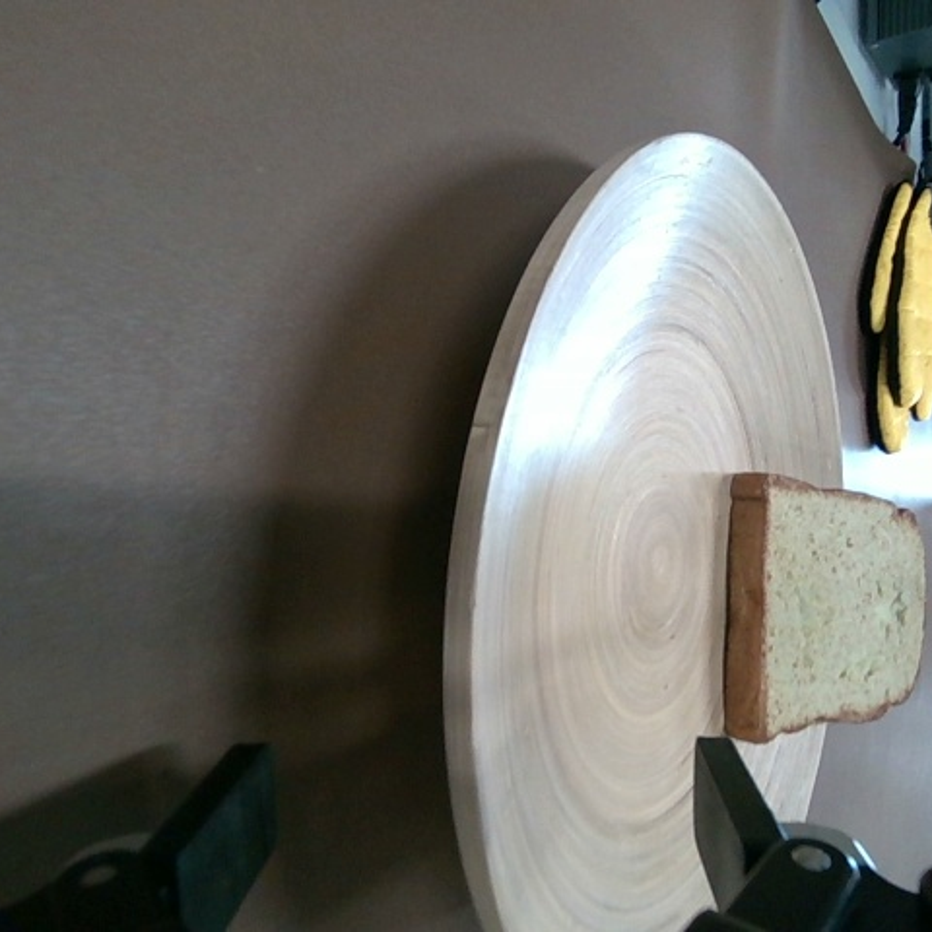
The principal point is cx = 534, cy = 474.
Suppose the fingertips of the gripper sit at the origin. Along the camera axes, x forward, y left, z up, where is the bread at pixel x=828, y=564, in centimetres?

[18.6, -14.8, 2.0]

